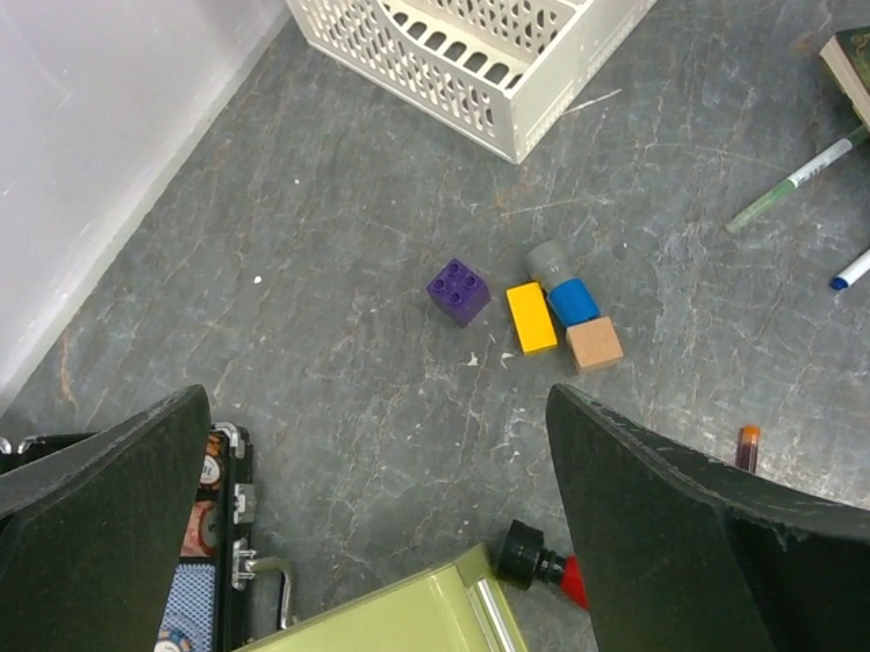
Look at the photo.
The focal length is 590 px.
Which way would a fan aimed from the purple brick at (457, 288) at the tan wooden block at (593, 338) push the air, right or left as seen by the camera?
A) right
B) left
A
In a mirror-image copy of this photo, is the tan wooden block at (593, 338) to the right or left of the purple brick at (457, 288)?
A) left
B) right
A
